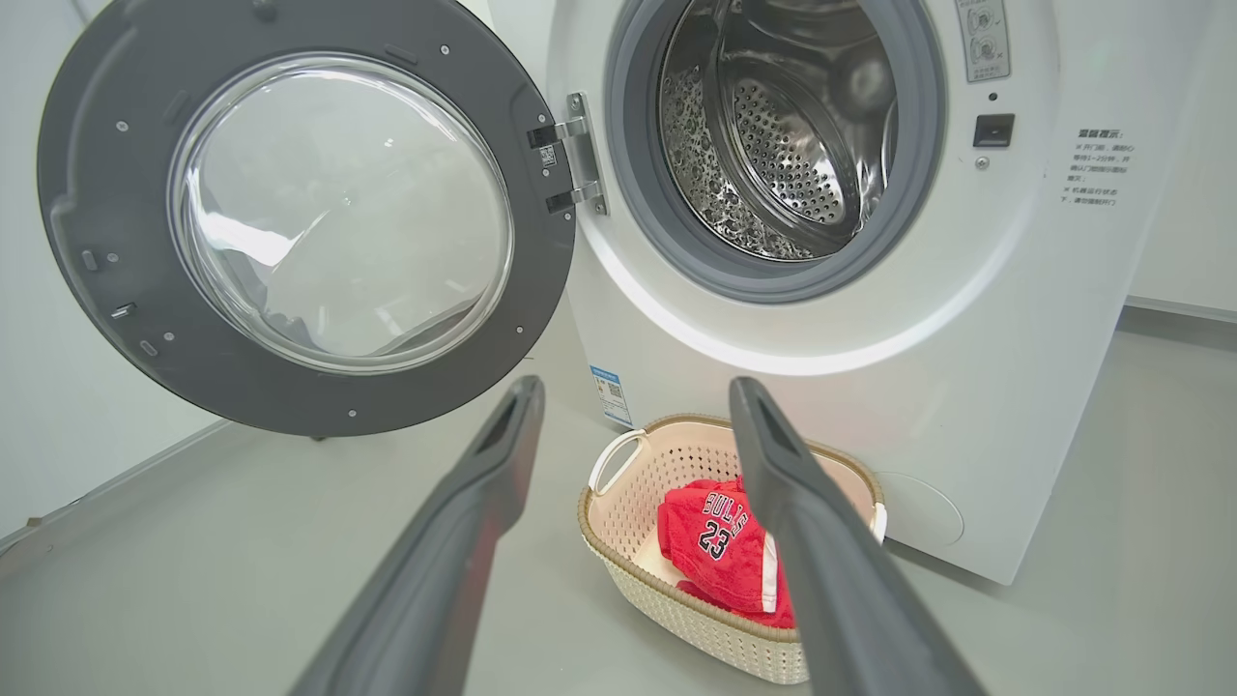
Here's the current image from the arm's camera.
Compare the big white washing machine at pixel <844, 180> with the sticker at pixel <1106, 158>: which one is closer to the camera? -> The sticker
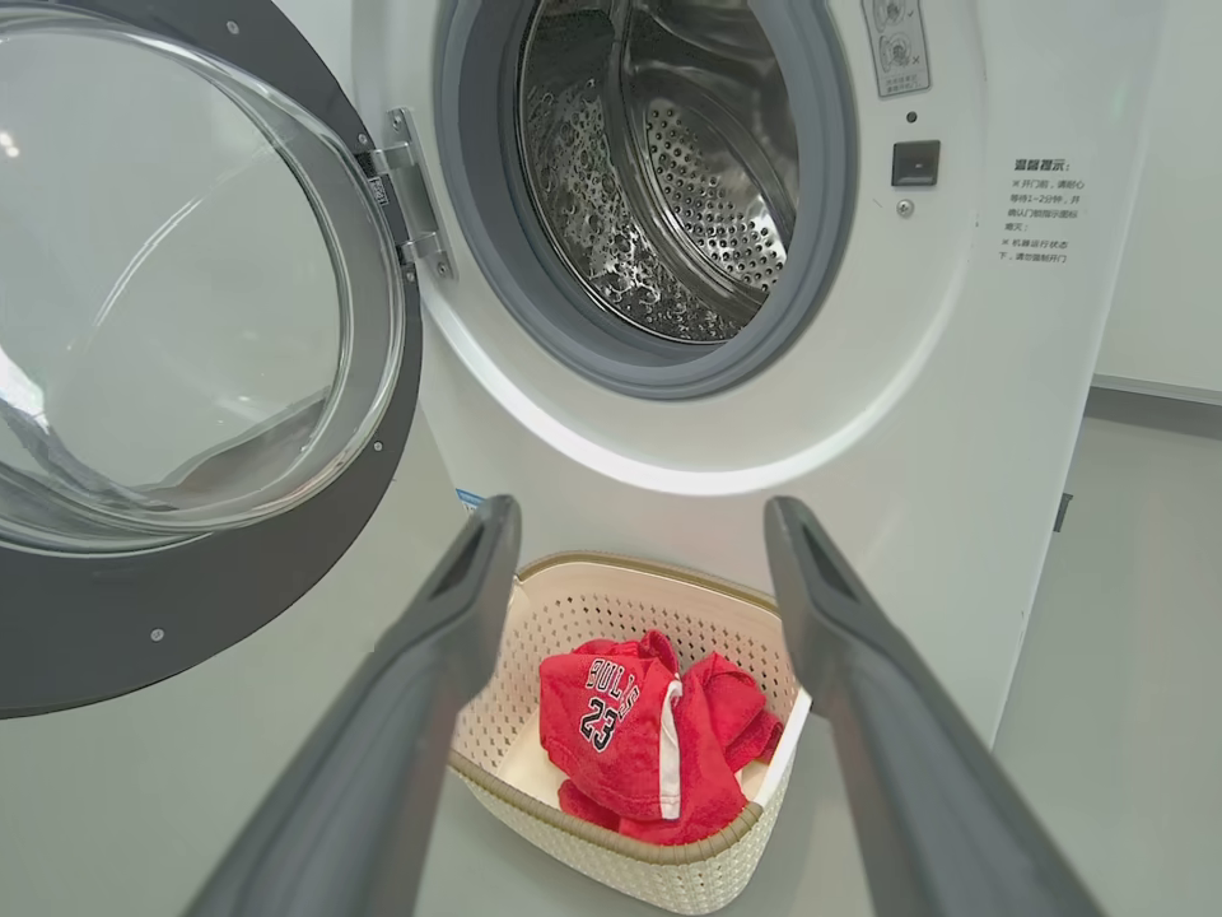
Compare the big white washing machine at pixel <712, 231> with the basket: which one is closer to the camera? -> The basket
